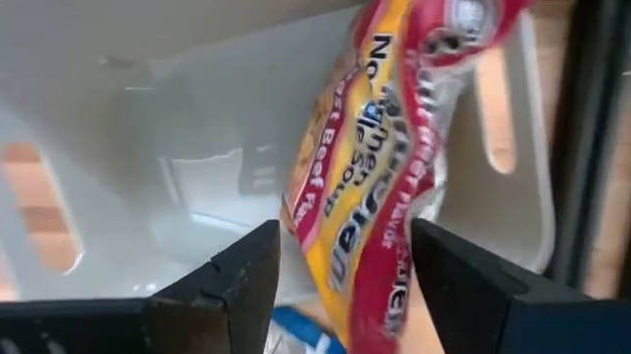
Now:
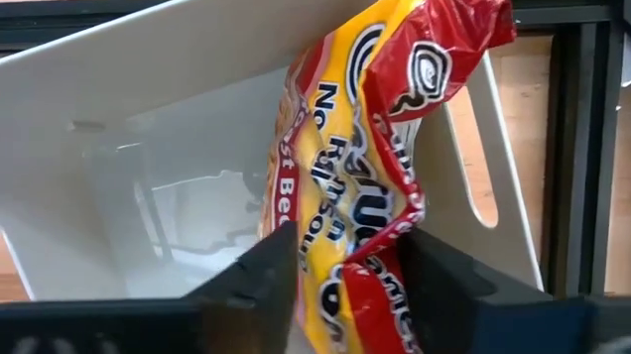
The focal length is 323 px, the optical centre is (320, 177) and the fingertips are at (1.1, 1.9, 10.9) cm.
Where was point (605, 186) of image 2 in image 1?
[608, 149]
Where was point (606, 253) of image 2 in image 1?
[603, 210]
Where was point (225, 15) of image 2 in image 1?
out of view
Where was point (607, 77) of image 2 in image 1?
[624, 43]
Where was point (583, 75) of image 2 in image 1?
[601, 41]
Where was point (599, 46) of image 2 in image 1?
[621, 11]
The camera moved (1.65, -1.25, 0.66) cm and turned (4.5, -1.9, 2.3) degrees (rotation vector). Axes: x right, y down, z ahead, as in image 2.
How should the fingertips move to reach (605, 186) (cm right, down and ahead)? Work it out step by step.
Same point in image 1: (608, 149)
Lens distortion: small
Without the rotation = (608, 149) rotated by (-4.5, 1.9, -2.3) degrees = (625, 162)
Parallax in y = 162 - 186 = -24 px
Pixels from centre = 162 - 177 = -15 px
Depth = (focal length * move down - pixels from centre * move ahead) / parallax = (323 * (-1.25) - (-15) * 0.66) / (-24) = (-403.75 - (-9.9)) / (-24) = -393.85 / (-24) = 16.4 cm
Right of the camera: about 14.7 cm
Down from the camera: about 0.5 cm
Offset = (right, down, depth) - fingertips = (14.7, 0.5, 16.4) - (1.1, 1.9, 10.9) = (13.6, -1.4, 5.5) cm
Between the fingers? no
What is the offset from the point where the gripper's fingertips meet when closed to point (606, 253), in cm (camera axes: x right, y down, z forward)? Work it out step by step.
Same point in image 1: (603, 210)
Lens distortion: small
Without the rotation = (603, 210) rotated by (-4.5, 1.9, -2.3) degrees = (627, 225)
Parallax in y = 225 - 253 = -28 px
Pixels from centre = 225 - 177 = 48 px
Depth = (focal length * move down - pixels from centre * move ahead) / parallax = (323 * (-1.25) - 48 * 0.66) / (-28) = (-403.75 - 31.68) / (-28) = -435.43 / (-28) = 15.6 cm
Right of the camera: about 14.0 cm
Down from the camera: about 3.7 cm
Offset = (right, down, depth) - fingertips = (14.0, 3.7, 15.6) - (1.1, 1.9, 10.9) = (12.9, 1.8, 4.7) cm
Between the fingers? no
